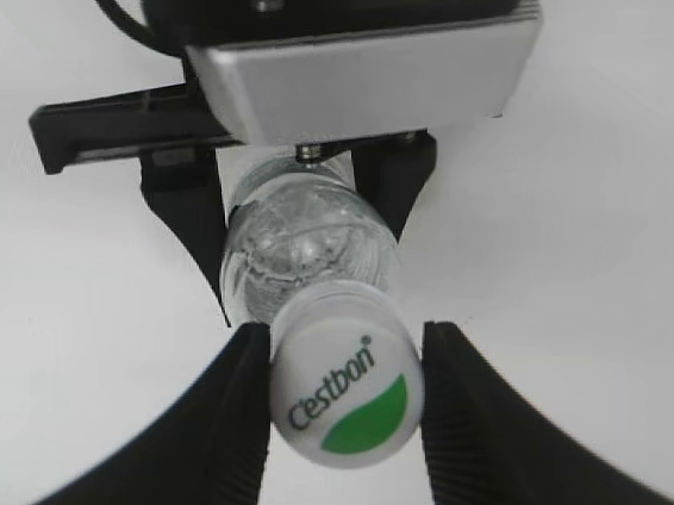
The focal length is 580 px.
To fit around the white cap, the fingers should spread 2.8 cm.
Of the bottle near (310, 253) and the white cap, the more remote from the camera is the bottle.
